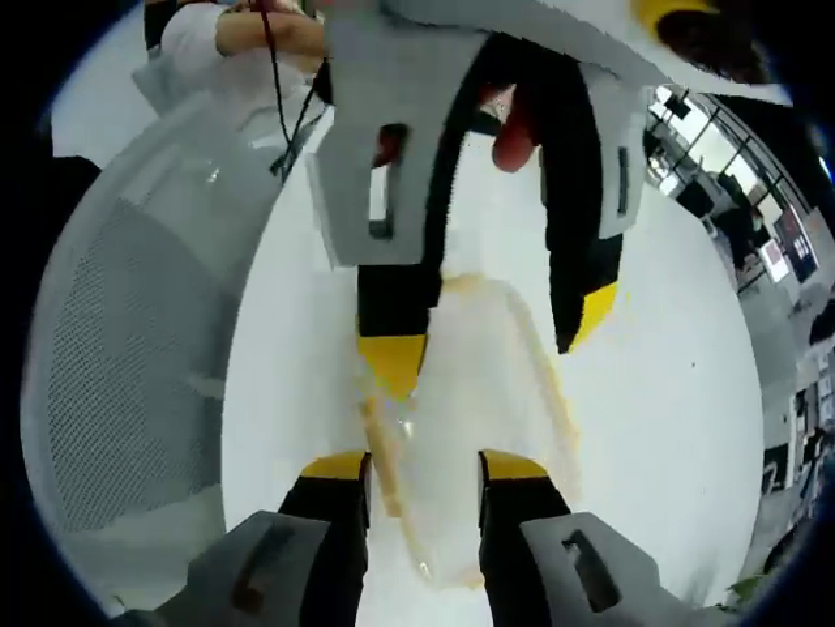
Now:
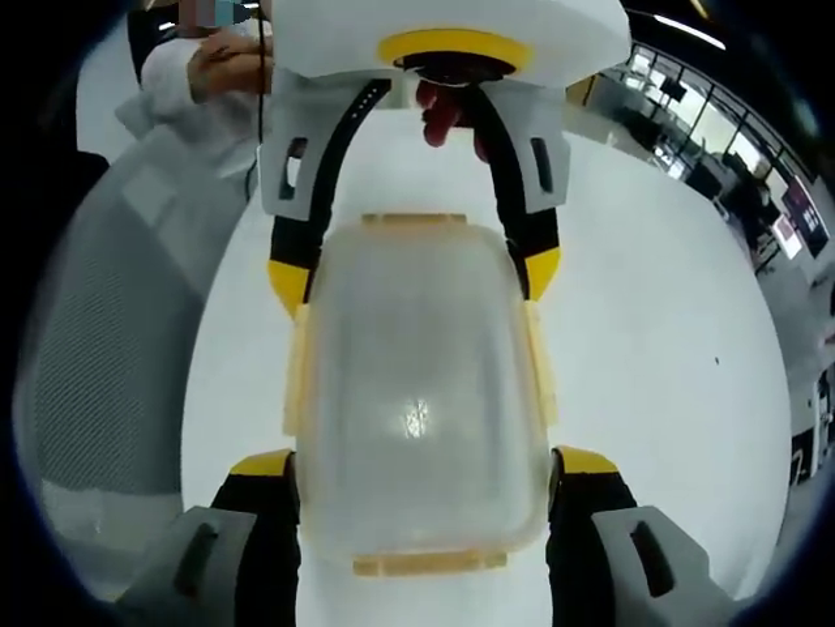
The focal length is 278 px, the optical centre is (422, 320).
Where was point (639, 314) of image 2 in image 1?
[629, 319]
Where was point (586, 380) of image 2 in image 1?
[585, 368]
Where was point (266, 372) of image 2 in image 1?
[320, 350]
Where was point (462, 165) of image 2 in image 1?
[487, 175]
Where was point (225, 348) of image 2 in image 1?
[273, 326]
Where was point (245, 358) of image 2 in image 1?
[297, 336]
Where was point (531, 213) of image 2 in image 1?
moved
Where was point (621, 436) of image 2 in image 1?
[612, 416]
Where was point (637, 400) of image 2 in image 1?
[624, 388]
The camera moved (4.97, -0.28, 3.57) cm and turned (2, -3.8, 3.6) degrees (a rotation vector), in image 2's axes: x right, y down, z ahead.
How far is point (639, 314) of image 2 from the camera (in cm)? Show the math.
Match in image 1: (629, 319)
Lens distortion: too large to triangulate
Depth by eye ~ 22.2 cm
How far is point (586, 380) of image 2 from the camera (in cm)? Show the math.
Match in image 1: (585, 368)
Lens distortion: too large to triangulate
Depth by eye ~ 18.9 cm
